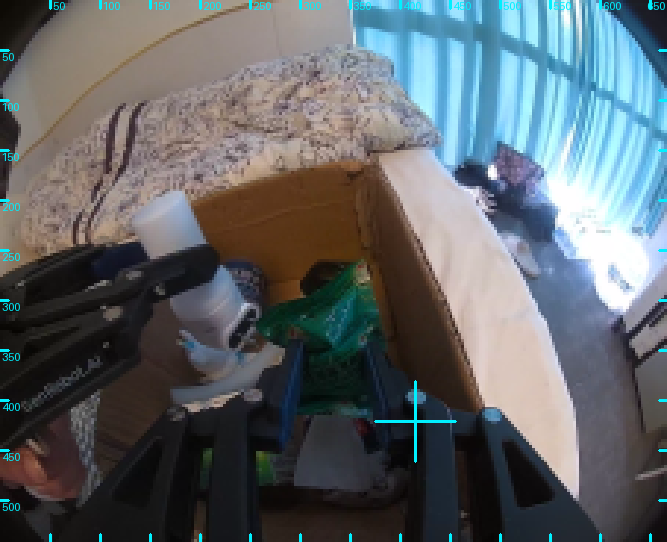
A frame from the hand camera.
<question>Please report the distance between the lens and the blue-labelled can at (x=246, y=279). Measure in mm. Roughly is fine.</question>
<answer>283</answer>
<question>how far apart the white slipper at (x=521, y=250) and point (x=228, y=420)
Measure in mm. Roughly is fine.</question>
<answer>1403</answer>
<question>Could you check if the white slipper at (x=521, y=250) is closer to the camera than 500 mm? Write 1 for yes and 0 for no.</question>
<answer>0</answer>
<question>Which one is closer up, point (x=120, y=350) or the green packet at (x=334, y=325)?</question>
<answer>point (x=120, y=350)</answer>
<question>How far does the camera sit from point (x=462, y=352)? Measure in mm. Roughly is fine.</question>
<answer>102</answer>
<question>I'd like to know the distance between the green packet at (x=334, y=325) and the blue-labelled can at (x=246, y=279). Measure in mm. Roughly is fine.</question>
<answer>191</answer>
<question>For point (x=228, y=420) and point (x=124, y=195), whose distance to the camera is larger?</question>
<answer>point (x=124, y=195)</answer>
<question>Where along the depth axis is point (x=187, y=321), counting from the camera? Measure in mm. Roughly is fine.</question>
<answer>127</answer>
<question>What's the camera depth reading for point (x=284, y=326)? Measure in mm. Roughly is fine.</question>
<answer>125</answer>
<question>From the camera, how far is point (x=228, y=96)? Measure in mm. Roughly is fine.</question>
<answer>589</answer>
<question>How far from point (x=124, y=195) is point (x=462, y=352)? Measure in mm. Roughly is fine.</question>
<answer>837</answer>
